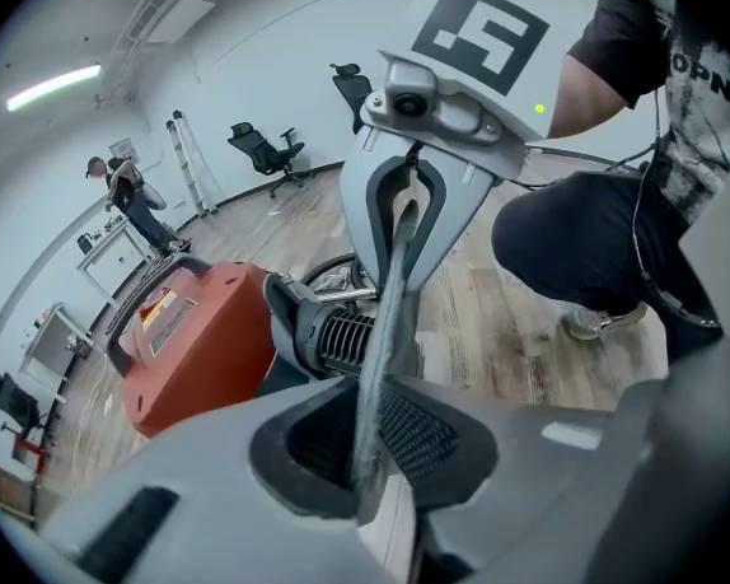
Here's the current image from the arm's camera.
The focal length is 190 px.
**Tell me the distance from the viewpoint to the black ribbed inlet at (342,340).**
Roughly 13.6 cm.

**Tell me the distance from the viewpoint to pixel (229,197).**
Roughly 267.3 cm.

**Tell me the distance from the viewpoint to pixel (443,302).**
Roughly 55.6 cm.

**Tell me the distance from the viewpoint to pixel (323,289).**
Roughly 67.1 cm.

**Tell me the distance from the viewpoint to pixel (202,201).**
Roughly 249.0 cm.

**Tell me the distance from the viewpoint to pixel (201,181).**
Roughly 234.5 cm.

